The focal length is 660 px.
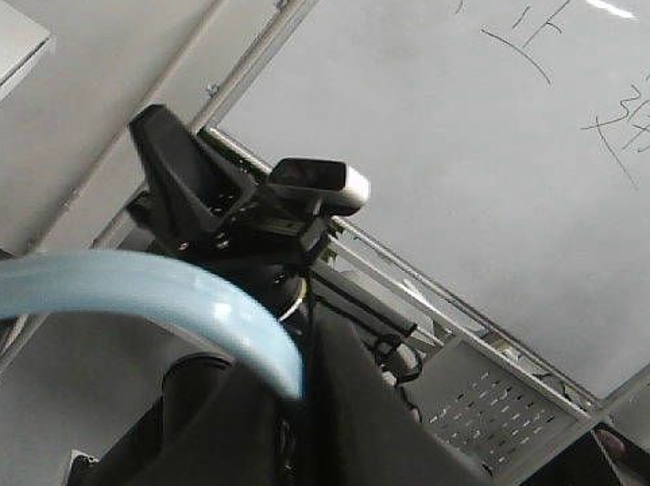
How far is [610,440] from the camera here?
72.26 inches

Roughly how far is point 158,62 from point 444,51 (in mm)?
691

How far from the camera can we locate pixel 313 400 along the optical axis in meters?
0.101

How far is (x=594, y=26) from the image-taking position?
47.36 inches

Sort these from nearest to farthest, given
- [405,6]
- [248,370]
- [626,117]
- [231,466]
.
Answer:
[231,466]
[248,370]
[405,6]
[626,117]

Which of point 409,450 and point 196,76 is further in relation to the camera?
point 196,76

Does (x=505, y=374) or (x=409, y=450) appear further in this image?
(x=505, y=374)

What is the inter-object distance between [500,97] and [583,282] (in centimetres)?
49.9

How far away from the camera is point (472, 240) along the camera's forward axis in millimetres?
1434

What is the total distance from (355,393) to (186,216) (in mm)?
304

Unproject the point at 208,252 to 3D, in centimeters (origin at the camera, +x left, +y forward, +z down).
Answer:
(7.0, 39.9, 0.6)

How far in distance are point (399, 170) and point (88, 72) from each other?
0.767 metres

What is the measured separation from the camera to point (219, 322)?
0.088 metres

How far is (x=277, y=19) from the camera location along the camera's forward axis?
1.162 metres

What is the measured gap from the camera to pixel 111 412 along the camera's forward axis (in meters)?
1.738

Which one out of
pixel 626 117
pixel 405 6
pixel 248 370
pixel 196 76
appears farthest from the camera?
pixel 196 76

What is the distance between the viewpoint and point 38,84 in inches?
59.76

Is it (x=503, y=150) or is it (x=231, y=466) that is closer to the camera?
(x=231, y=466)

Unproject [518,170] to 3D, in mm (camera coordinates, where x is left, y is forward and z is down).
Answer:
(-388, 1350, -147)

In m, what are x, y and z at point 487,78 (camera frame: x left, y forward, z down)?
(-0.303, 1.243, -0.307)

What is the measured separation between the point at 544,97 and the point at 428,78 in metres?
0.228

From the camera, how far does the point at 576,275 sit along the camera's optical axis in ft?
4.925

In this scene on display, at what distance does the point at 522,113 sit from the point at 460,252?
326 mm
